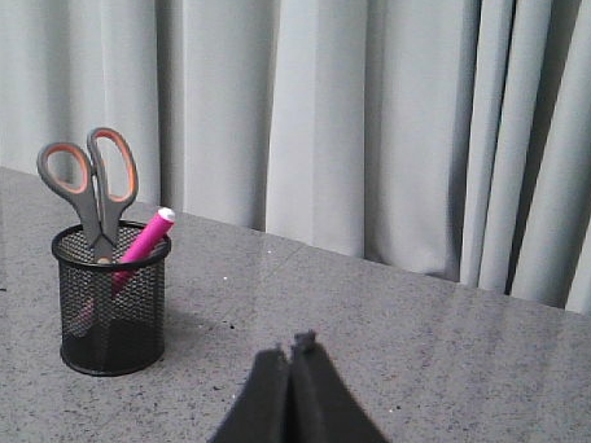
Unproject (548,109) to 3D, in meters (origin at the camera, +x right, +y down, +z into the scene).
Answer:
(0.257, -0.113, 0.648)

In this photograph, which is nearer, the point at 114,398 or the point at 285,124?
the point at 114,398

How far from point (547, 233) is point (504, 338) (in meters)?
0.131

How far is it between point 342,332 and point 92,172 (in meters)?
0.264

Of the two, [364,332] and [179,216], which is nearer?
[364,332]

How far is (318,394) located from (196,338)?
477 mm

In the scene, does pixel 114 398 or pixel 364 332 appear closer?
pixel 114 398

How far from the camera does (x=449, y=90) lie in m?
0.663

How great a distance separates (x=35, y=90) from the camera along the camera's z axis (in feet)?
2.808

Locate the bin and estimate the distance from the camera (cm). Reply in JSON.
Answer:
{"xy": [112, 302], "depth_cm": 47.1}

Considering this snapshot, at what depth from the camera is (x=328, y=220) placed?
758 millimetres

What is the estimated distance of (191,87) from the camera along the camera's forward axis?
75.7 cm

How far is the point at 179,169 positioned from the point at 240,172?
92 millimetres

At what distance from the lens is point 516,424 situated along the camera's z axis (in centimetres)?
48.8

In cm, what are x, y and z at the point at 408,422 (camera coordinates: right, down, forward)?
(8.5, 15.1, 47.9)

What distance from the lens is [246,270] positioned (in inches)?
27.02

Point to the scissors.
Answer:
[92,185]

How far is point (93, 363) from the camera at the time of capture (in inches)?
19.13

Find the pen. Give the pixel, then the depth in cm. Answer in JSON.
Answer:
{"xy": [147, 240], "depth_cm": 51.6}

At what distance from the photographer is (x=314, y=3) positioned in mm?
678
